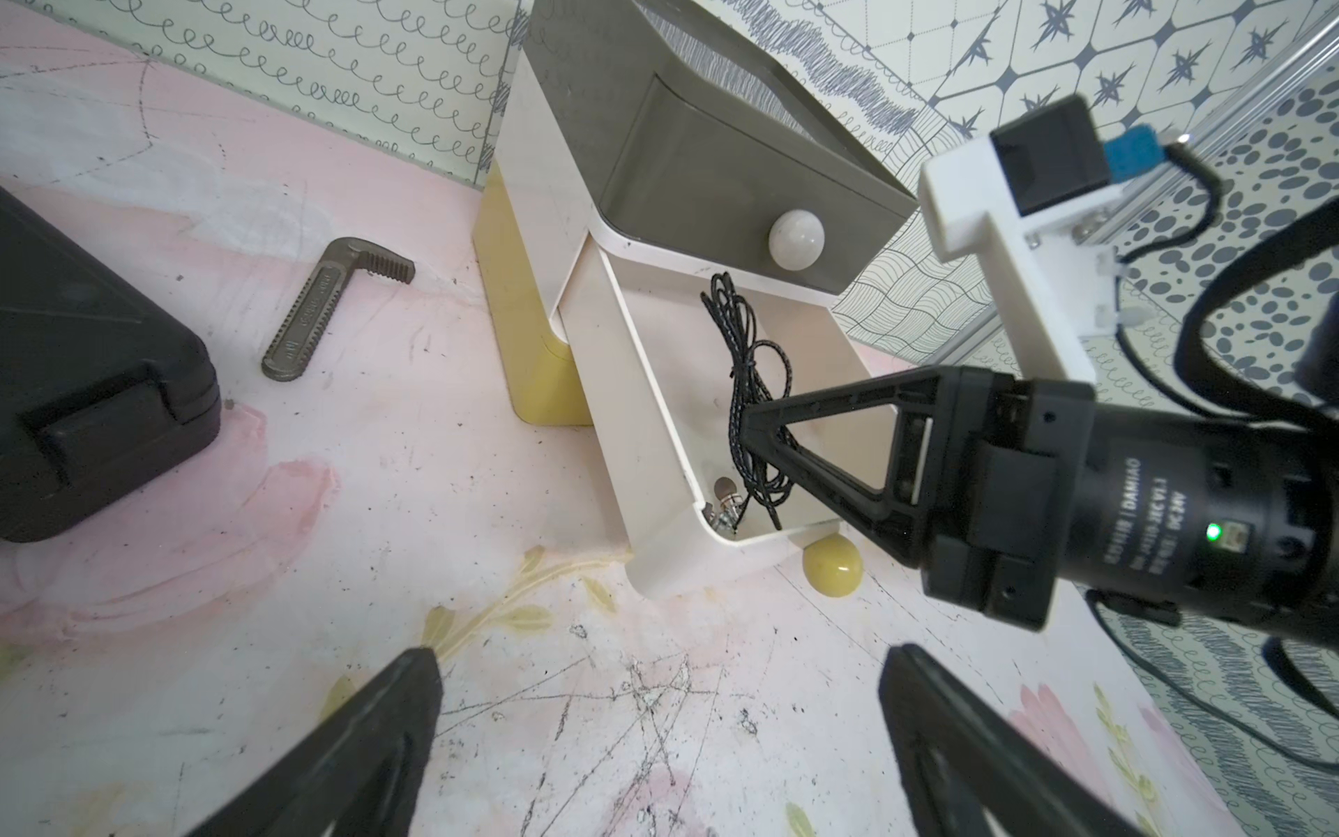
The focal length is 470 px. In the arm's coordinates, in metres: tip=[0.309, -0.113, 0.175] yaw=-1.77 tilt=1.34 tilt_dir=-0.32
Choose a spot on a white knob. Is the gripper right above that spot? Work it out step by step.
White knob: at (797, 231)
Where the gripper would land: (482, 819)
Gap right in the image ≈ 0.063 m
Gap up in the image ≈ 0.199 m
Image right, in the arm's axes = (cos(yaw), sin(yaw)) = (cos(-1.77), sin(-1.77)) = (-0.198, -0.980)
Image up, in the arm's axes = (-sin(yaw), cos(yaw)) = (0.980, -0.198)
Move = gap right · image right + gap up · image up = 0.063 · (-0.198, -0.980) + 0.199 · (0.980, -0.198) = (0.183, -0.101) m
New position = tip + move = (0.309, -0.113) + (0.183, -0.101) = (0.492, -0.214) m
Distance to move = √(0.183² + (-0.101)²) = 0.209 m
Lined up (within 0.02 m)? 0.209 ≥ 0.02, so no
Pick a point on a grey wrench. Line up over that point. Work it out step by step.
Grey wrench: at (351, 254)
Where the gripper would land: (482, 819)
Gap right in the image ≈ -0.166 m
Gap up in the image ≈ 0.261 m
Image right, in the arm's axes = (cos(yaw), sin(yaw)) = (cos(-1.77), sin(-1.77)) = (-0.198, -0.980)
Image up, in the arm's axes = (-sin(yaw), cos(yaw)) = (0.980, -0.198)
Move = gap right · image right + gap up · image up = -0.166 · (-0.198, -0.980) + 0.261 · (0.980, -0.198) = (0.289, 0.111) m
New position = tip + move = (0.309, -0.113) + (0.289, 0.111) = (0.598, -0.002) m
Distance to move = √(0.289² + 0.111²) = 0.310 m
Lined up before moving (within 0.02 m)? 0.310 ≥ 0.02, so no
